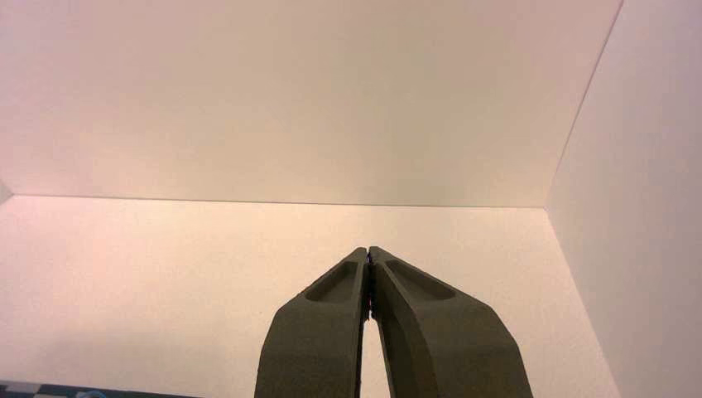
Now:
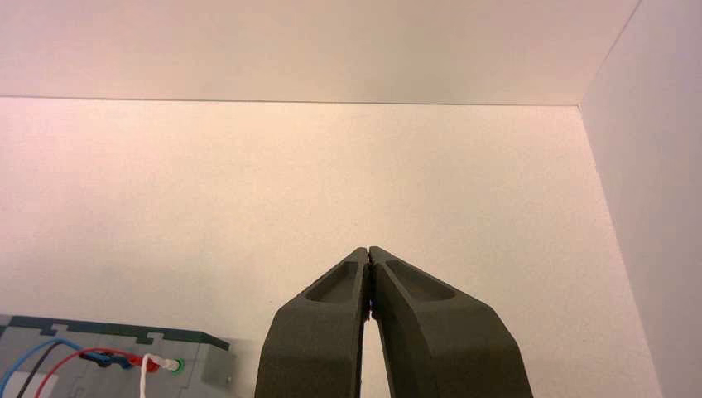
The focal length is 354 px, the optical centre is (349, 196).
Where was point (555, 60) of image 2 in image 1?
[517, 170]
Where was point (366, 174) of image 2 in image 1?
hidden
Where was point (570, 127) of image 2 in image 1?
[539, 224]
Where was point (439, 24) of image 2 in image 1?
[421, 141]
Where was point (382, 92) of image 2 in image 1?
[378, 192]
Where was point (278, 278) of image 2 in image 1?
hidden
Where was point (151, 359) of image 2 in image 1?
out of view
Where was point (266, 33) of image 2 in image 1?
[284, 143]
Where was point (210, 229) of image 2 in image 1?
[219, 306]
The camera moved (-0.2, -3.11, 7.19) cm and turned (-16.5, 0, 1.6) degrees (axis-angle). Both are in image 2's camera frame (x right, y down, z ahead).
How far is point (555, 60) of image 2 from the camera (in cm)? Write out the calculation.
Match in image 1: (517, 170)
Lens distortion: small
With the camera's turn undone = (517, 170) rotated by (16.5, 0, -1.6) degrees = (526, 57)
Parallax in x = 526 - 555 = -29 px
Pixels from centre = 526 - 349 = 177 px
Depth = (focal length * move right - pixels from centre * move ahead) / parallax = (354 * (-0.2) - 177 * 7.19) / (-29) = (-70.8 - 1272.63) / (-29) = -1343.43 / (-29) = 46.3 cm
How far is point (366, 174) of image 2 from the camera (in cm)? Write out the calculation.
Match in image 1: hidden, so can't triangulate
Depth by eye ≈ 50.5 cm
